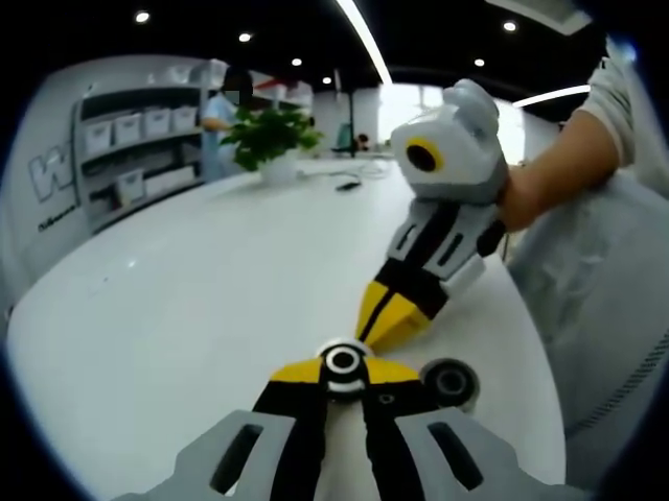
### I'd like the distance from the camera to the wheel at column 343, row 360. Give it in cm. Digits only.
12.4

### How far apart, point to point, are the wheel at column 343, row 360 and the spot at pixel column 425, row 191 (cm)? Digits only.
13.7

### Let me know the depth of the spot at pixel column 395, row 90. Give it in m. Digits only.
3.968

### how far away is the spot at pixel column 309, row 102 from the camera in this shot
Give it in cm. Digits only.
384.0

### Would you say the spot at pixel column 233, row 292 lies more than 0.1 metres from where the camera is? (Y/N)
Y

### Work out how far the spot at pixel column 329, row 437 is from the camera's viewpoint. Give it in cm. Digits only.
9.4

